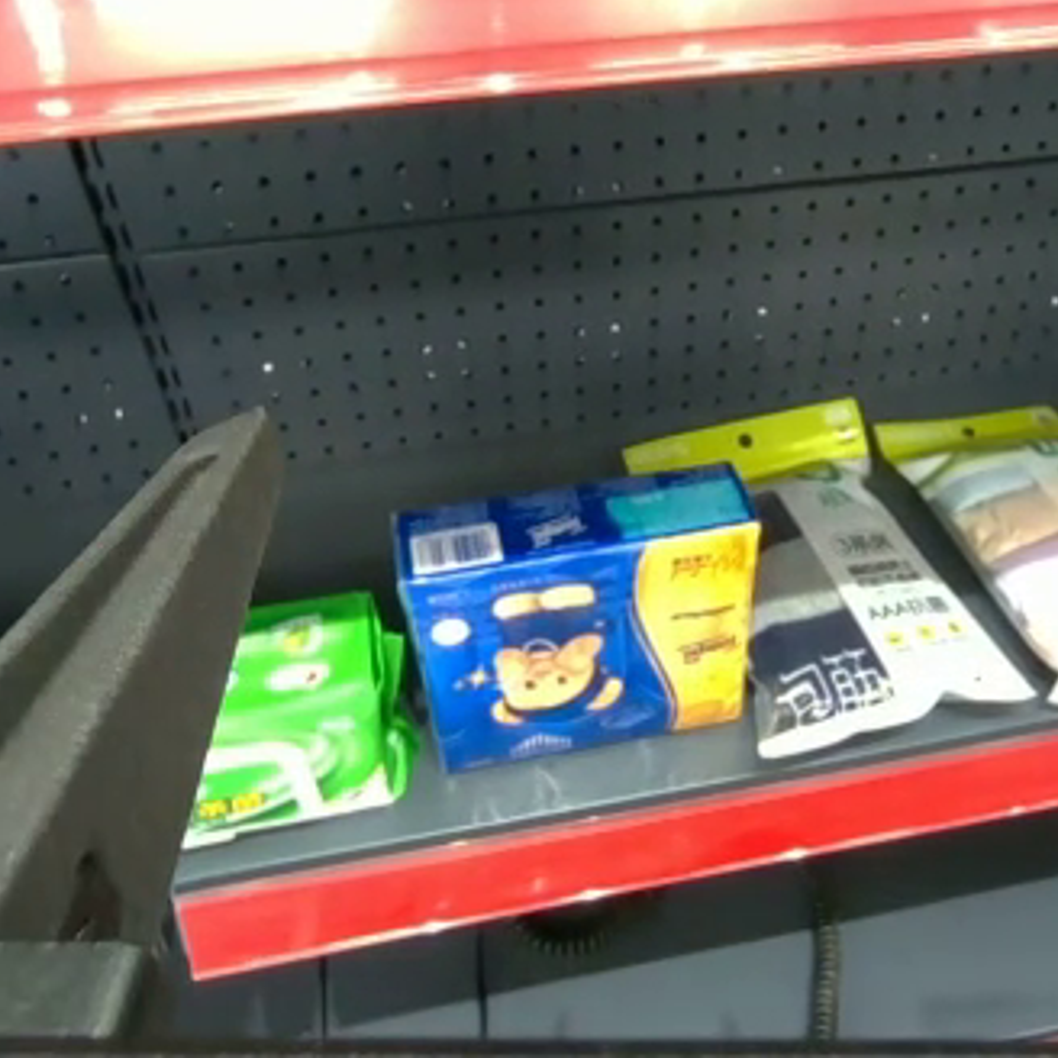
Judging by the image, how wide do you think the blue box at x=572, y=588 is?
[A] 3.2 in
[B] 6.2 in

B

